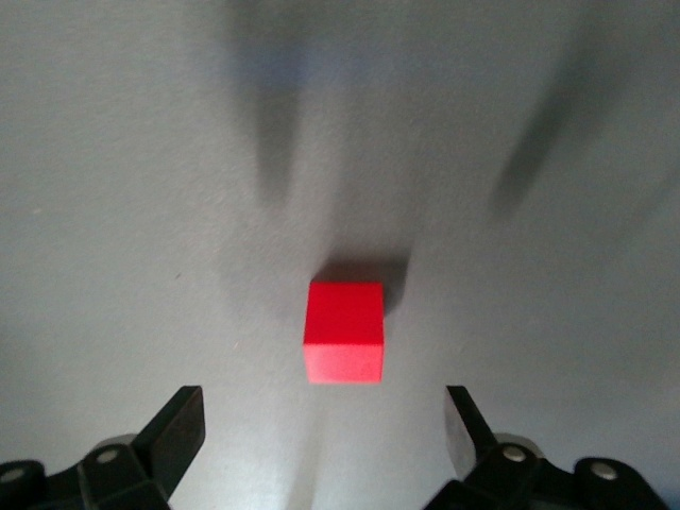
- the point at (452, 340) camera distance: 23 cm
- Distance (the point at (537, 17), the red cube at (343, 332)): 13 cm
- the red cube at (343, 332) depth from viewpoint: 18 cm
